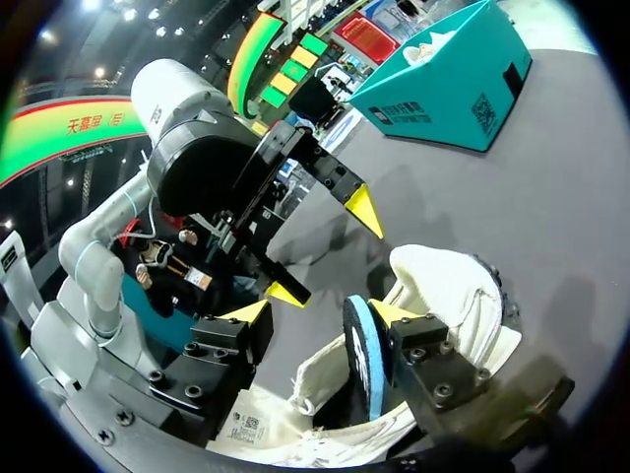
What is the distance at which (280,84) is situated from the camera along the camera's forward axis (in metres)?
5.92

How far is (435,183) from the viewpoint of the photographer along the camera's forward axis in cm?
26.3

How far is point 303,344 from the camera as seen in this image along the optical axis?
0.31 meters

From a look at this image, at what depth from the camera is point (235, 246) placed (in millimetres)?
183

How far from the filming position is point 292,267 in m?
0.54

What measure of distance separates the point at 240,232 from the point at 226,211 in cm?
2.4

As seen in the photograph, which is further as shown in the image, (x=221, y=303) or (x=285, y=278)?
(x=221, y=303)

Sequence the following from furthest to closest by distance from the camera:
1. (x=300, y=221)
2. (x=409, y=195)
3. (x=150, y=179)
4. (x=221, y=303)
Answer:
(x=221, y=303), (x=300, y=221), (x=409, y=195), (x=150, y=179)

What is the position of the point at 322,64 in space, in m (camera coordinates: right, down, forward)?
(0.104, -5.618, 5.655)

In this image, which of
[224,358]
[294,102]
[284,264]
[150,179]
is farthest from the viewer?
[294,102]

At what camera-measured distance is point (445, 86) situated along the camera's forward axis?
0.533 ft

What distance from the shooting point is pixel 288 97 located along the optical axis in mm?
6112

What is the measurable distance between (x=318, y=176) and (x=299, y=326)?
30.0 centimetres

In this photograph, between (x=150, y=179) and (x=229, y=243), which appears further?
(x=229, y=243)

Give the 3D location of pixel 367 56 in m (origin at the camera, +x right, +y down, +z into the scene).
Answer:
(1.612, -5.673, 5.129)

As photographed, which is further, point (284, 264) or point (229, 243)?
point (284, 264)

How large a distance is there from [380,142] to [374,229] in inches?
18.11

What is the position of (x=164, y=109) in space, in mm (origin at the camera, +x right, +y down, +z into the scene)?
(-149, -112, 136)

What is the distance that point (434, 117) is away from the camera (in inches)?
9.42

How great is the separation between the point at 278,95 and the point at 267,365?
7676 mm

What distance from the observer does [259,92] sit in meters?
6.11

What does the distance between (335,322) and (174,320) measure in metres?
2.14

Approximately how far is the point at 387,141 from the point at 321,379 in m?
0.52
